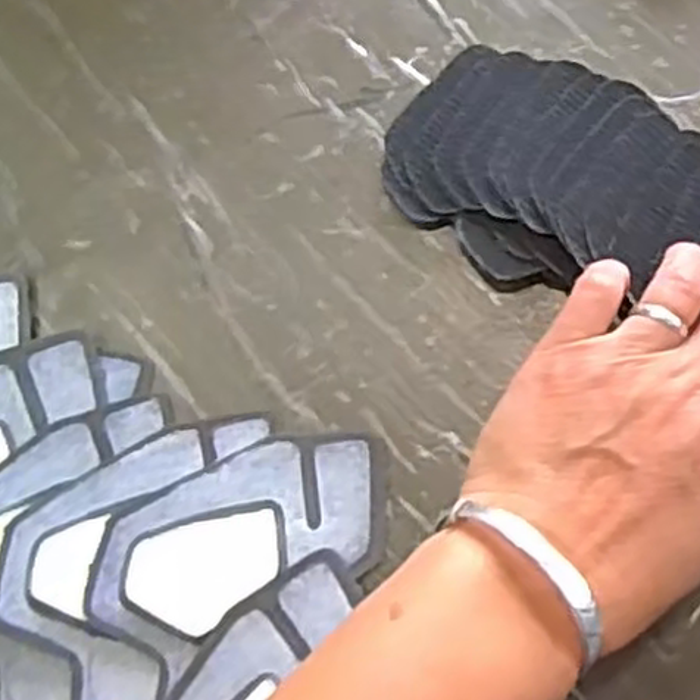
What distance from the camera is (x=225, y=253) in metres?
0.41

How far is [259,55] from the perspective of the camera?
0.42 meters

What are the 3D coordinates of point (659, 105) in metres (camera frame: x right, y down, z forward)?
(0.126, -0.099, 0.377)

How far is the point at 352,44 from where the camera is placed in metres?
0.41

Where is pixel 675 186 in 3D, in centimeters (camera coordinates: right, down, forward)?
(12.6, -6.3, 36.4)

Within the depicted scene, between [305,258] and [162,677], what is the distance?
0.511 feet

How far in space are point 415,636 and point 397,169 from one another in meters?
0.18

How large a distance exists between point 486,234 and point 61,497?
0.601 ft

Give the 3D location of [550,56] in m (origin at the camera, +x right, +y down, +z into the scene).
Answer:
(0.085, -0.124, 0.396)

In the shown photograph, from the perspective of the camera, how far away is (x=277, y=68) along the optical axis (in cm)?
41.6

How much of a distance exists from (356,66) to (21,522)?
21.6cm

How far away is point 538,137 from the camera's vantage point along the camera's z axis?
376 millimetres

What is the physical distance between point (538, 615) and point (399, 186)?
0.18 m

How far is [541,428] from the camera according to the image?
307 mm

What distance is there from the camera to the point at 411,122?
0.40 metres

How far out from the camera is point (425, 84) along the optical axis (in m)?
0.40

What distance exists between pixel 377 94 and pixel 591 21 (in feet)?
0.32

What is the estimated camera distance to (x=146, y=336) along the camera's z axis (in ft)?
1.33
